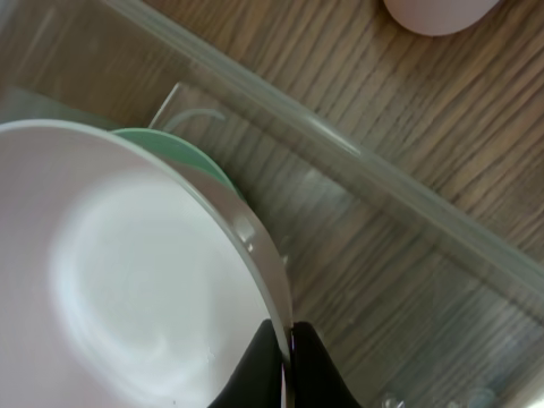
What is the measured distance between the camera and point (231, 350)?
0.137m

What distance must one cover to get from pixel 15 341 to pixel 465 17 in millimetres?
239

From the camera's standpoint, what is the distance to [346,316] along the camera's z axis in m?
0.200

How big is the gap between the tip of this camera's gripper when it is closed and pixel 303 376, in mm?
31

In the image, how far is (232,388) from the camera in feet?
0.201

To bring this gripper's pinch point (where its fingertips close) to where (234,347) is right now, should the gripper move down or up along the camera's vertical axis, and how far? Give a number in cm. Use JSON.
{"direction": "down", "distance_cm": 1.9}

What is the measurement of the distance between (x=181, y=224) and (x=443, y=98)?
0.475 ft

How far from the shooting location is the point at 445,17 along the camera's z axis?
18.1cm

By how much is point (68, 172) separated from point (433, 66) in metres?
0.172

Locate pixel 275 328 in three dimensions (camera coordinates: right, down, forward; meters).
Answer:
(0.001, 0.028, 0.082)

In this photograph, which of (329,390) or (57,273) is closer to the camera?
(329,390)

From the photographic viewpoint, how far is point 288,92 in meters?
0.205

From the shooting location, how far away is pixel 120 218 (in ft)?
0.430

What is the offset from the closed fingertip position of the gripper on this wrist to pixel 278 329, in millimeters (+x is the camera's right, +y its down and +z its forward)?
(-2, -6, -14)

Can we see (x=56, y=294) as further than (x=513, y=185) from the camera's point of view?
No

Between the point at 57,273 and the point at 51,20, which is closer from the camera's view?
the point at 57,273

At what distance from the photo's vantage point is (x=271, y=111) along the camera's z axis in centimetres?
20.8

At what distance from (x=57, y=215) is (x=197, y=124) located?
0.109m

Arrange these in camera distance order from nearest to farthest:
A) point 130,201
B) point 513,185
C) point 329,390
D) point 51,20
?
point 329,390
point 130,201
point 513,185
point 51,20

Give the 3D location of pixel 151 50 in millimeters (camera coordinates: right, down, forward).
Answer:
(-73, -94, 228)

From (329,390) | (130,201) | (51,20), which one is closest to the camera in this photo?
(329,390)

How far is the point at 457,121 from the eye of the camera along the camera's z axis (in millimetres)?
182

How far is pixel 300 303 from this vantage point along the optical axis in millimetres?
206

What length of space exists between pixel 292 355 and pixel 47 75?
256 millimetres

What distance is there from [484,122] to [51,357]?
215 mm

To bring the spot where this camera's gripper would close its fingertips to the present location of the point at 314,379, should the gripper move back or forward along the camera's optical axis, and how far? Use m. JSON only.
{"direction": "back", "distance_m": 0.032}

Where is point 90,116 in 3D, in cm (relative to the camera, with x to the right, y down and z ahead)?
(-11.6, -5.6, 24.0)
